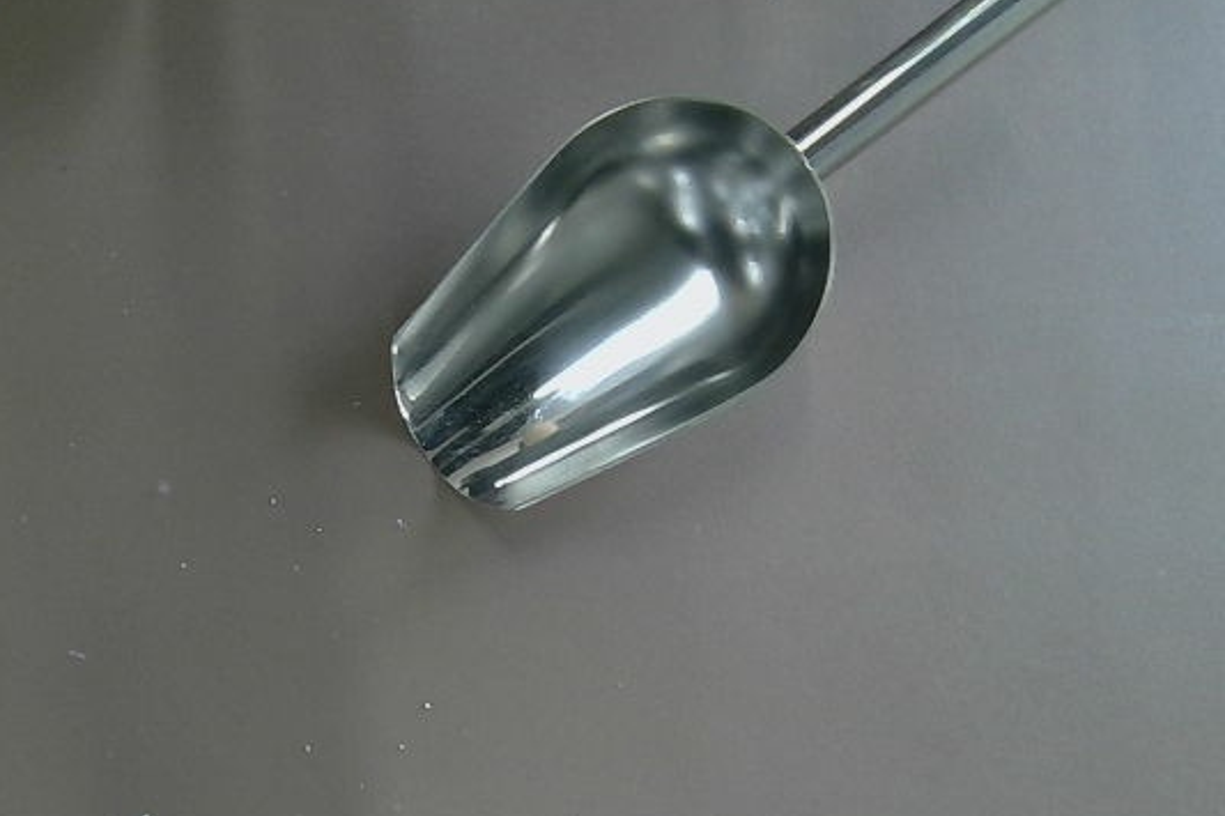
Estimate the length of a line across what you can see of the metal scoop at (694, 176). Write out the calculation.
Real size ≈ 8.5 cm
Edges: (625, 107), (822, 304)
Apparent size = sqrt((822 - 625)^2 + (304 - 107)^2) = 279 px
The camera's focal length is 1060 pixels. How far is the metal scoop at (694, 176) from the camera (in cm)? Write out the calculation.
Depth = focal length * real size / apparent size = 1060 * 8.5 / 279 = 32.3 cm
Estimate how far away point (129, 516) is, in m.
0.362
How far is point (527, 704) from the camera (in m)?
0.356
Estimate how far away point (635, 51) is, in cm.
36.7
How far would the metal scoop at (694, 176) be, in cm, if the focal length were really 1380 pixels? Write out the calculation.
Depth = focal length * real size / apparent size = 1380 * 8.5 / 279 = 42.0 cm
